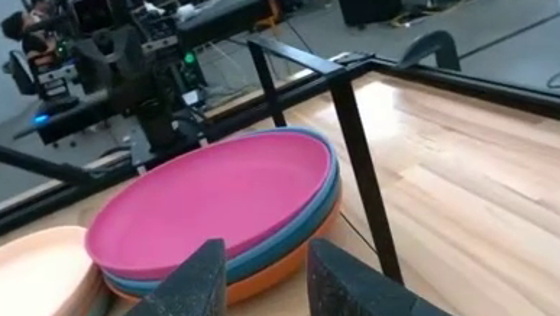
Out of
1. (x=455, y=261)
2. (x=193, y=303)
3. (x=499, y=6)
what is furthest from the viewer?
(x=499, y=6)

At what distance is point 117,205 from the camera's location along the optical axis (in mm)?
381

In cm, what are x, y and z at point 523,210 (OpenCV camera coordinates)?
(18.4, 4.1, 37.7)

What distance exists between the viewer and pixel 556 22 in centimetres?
303.4

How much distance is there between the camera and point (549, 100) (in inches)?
19.05

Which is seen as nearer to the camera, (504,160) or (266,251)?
(266,251)

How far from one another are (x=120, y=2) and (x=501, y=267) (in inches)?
19.57

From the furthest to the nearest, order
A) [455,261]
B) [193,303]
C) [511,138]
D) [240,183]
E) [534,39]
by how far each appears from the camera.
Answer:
[534,39]
[511,138]
[240,183]
[455,261]
[193,303]

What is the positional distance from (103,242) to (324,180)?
0.174m

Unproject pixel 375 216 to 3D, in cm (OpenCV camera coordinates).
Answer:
(5.3, 3.3, 27.2)

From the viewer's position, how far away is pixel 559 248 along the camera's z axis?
33.2cm

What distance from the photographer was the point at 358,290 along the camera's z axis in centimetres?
7.8

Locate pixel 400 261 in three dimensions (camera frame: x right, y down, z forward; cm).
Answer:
(9.0, 7.9, 36.6)

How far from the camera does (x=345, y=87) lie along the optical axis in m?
0.244

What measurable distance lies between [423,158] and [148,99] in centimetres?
40.6

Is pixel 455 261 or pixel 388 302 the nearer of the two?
pixel 388 302

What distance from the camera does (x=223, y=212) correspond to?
38.1 cm

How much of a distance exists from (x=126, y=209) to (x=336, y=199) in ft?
0.584

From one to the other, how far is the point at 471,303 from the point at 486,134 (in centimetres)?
23.8

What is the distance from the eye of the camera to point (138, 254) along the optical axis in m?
0.344

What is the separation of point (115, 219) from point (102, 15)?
30.9 centimetres

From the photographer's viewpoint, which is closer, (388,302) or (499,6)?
(388,302)

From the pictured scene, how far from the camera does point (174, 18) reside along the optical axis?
60.5cm
